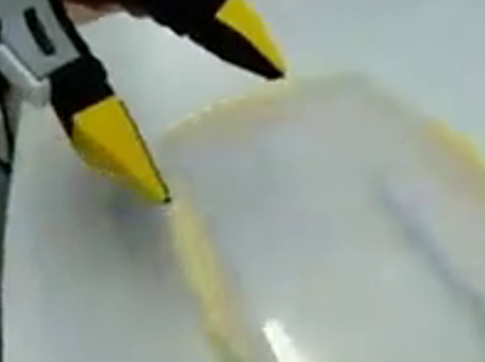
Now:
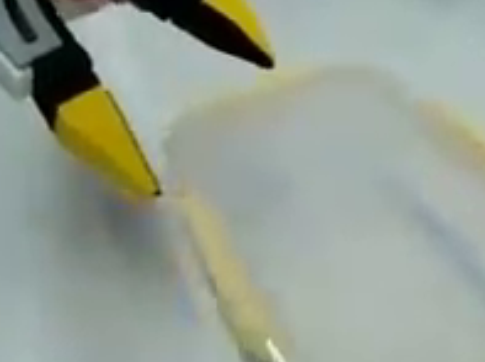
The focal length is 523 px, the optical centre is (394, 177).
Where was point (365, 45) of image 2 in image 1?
[448, 30]
